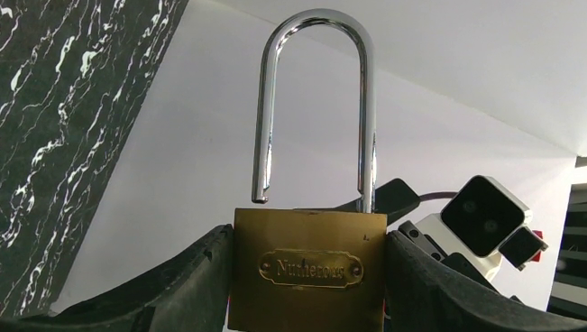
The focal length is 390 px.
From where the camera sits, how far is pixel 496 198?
0.24m

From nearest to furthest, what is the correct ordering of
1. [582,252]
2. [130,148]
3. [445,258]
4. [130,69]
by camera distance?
[445,258], [130,69], [130,148], [582,252]

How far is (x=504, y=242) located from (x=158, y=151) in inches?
29.24

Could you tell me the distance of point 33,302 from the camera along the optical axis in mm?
682

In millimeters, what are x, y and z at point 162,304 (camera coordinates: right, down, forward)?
(-26, 28, 77)

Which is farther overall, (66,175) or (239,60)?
(239,60)

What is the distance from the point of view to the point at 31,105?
19.99 inches

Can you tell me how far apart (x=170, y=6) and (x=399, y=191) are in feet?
2.33

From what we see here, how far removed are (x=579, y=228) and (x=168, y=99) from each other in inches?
103.24

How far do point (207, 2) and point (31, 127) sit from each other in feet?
1.71

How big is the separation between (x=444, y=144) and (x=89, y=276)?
0.81m

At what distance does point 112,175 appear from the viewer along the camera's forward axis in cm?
83.0

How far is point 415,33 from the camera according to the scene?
29.34 inches

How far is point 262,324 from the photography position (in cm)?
13.5

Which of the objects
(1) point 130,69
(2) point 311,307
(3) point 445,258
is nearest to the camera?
(2) point 311,307

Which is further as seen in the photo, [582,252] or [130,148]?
[582,252]

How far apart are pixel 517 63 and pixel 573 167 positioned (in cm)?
35.2

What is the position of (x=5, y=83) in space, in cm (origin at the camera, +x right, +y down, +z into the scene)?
(-32.1, -9.2, 45.5)

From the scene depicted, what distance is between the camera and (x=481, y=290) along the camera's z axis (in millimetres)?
84

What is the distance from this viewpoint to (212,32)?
895 millimetres

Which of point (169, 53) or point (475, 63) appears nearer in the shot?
point (475, 63)

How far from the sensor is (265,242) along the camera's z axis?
0.459 feet

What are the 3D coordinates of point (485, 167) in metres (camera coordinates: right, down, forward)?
(0.436, 0.003, 0.861)
